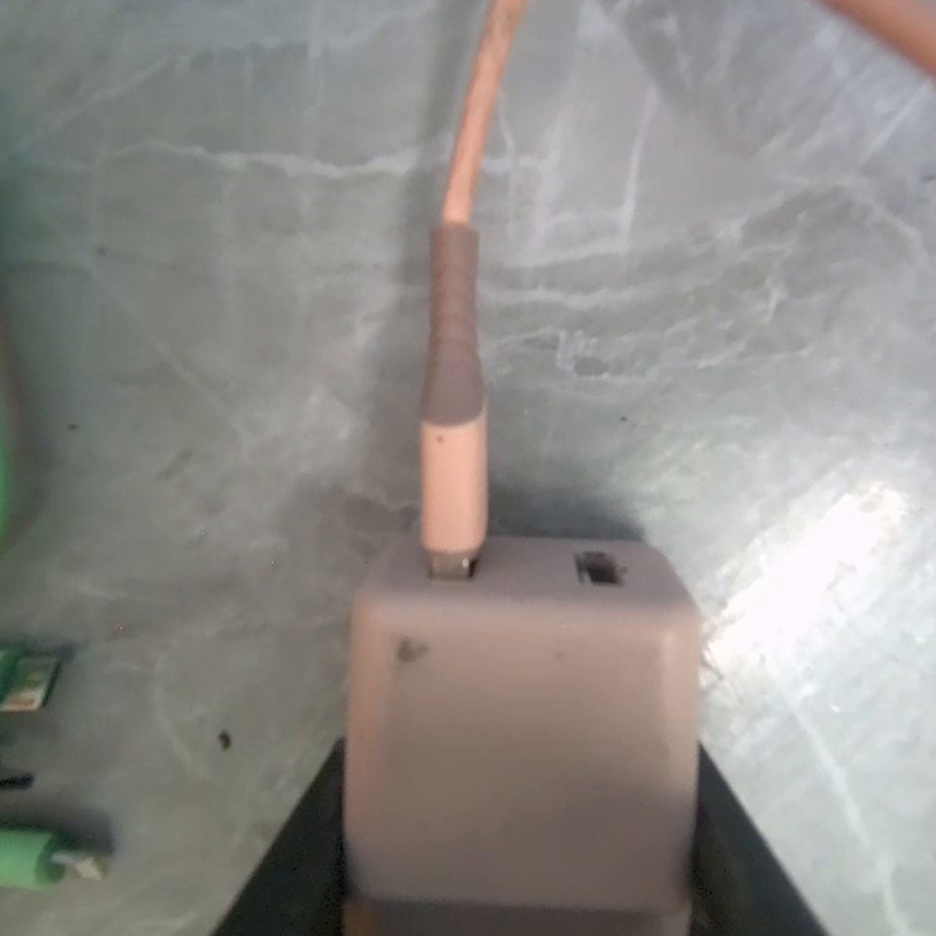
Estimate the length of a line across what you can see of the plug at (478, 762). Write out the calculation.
Real size ≈ 4.0 cm
Edge pixels: (344, 762), (698, 764)
Size in pixels = √((698 - 344)² + (764 - 762)²) = 354 px
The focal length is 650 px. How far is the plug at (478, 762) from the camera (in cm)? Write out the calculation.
Depth = focal length · real size / size in pixels = 650 · 4.0 / 354 = 7.3 cm
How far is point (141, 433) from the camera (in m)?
0.095
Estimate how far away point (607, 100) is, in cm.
8.8
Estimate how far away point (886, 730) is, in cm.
9.7
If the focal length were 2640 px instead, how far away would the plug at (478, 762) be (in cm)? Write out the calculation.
Depth = focal length · real size / size in pixels = 2640 · 4.0 / 354 = 29.8 cm
